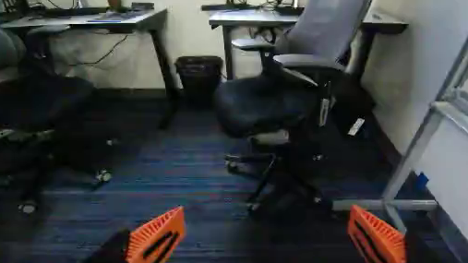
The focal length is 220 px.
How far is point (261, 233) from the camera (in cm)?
109.0
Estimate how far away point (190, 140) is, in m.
1.66
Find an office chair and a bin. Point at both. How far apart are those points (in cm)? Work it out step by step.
Office chair: at (277, 97), depth ≈ 100.8 cm
Bin: at (199, 77), depth ≈ 185.5 cm
Difference in the image plane ≈ 72.5 cm
Depth difference = 185.5 - 100.8 = 84.7 cm
Distance = √(difference in the image plane² + depth difference²) = √(72.5² + 84.7²) = 111.5 cm
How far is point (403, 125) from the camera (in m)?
1.42
